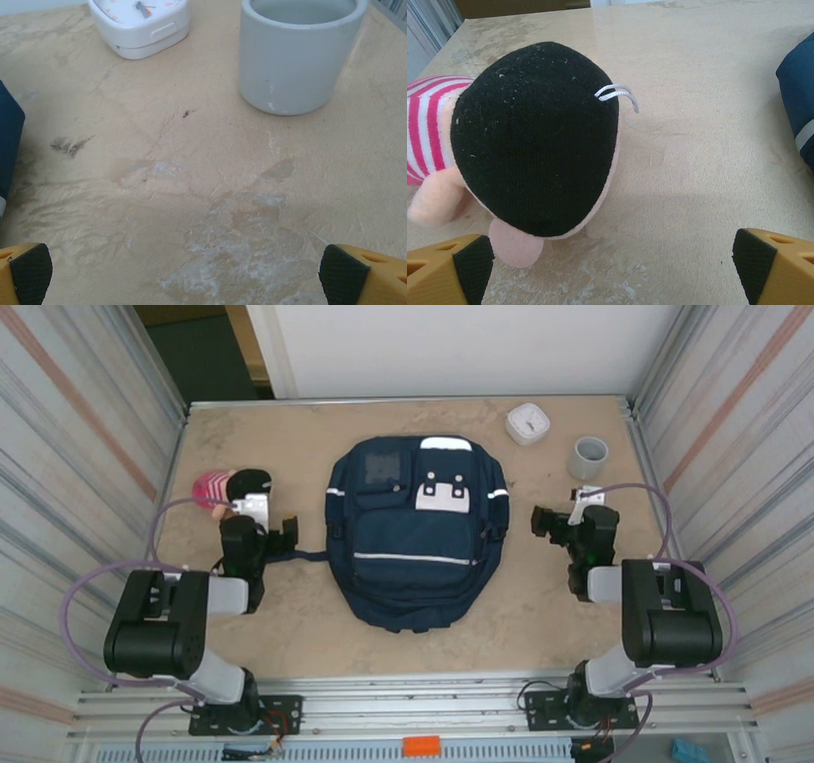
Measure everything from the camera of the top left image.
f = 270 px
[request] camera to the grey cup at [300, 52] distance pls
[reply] 165 millimeters
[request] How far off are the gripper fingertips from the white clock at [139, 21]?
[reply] 231 millimeters
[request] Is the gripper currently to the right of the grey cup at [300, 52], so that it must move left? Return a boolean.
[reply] False
